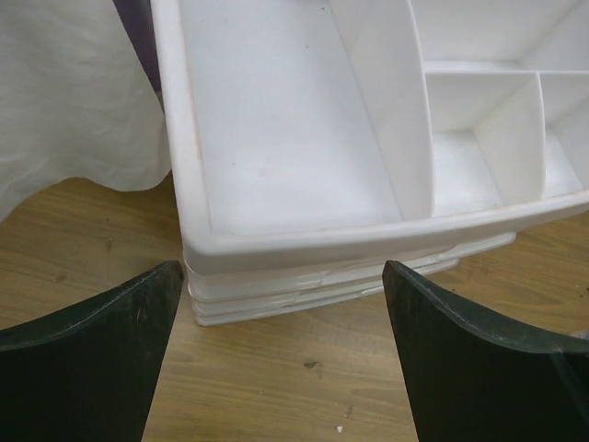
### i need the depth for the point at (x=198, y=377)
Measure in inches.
12.1 inches

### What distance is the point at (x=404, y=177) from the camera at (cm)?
17.2 centimetres

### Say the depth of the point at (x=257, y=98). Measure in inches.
6.8 inches

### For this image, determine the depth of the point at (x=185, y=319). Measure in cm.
32.1 centimetres

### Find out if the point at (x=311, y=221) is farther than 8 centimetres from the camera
Yes

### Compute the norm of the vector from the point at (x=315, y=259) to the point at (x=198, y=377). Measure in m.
0.220 metres

